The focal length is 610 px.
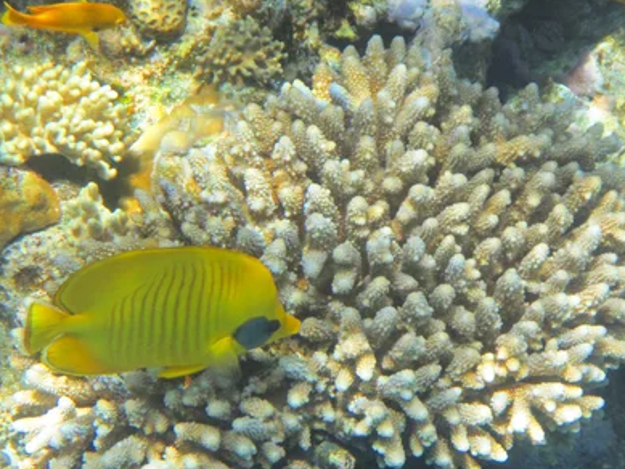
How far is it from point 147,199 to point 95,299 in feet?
4.86

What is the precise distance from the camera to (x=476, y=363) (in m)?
2.98

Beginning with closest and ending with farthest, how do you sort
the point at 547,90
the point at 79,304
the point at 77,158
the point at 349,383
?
the point at 79,304 < the point at 349,383 < the point at 77,158 < the point at 547,90

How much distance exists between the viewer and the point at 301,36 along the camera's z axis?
4.05m

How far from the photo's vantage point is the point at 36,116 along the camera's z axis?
11.2ft

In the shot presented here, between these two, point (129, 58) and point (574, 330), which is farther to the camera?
point (129, 58)

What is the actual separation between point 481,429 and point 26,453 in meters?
2.44

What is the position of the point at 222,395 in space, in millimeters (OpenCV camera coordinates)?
(-420, 752, 2794)

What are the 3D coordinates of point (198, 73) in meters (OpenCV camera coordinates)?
(-0.69, -0.97, 3.74)

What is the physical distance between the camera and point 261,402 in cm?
278

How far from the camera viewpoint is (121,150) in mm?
3550

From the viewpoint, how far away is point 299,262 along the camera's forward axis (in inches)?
116

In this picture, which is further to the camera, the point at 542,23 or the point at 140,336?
the point at 542,23

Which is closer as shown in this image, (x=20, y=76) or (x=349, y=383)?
(x=349, y=383)

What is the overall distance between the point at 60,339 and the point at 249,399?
1.23 meters

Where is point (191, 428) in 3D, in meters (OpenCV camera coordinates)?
(-0.56, 0.90, 2.77)

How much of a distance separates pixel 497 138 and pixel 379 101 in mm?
739

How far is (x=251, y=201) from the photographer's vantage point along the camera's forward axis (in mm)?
2994

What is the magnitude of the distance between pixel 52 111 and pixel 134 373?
5.38ft

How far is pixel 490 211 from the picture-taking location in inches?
128

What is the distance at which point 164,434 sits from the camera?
9.39 feet

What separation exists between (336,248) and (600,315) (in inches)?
60.7

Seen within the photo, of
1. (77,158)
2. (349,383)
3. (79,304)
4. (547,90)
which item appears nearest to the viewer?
(79,304)
